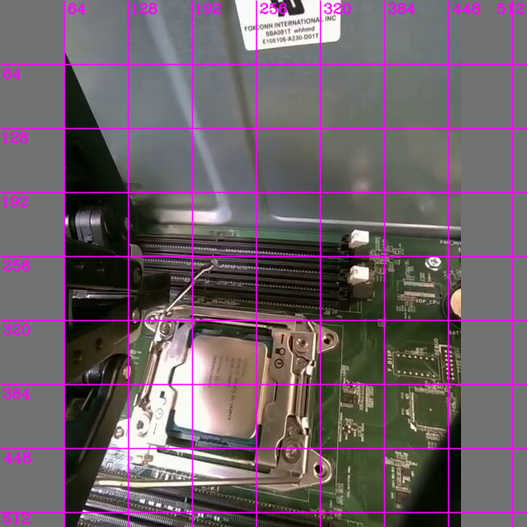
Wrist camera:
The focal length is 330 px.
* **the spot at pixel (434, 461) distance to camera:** 13.2 cm
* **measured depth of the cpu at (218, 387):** 14.9 cm
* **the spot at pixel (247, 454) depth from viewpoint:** 13.8 cm
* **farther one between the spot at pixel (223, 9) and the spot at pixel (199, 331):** the spot at pixel (199, 331)
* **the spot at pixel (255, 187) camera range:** 16.7 cm
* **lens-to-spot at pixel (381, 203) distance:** 16.3 cm
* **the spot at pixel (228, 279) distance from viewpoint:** 18.1 cm
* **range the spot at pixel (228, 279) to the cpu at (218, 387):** 5.8 cm
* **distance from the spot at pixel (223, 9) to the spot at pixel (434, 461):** 18.1 cm
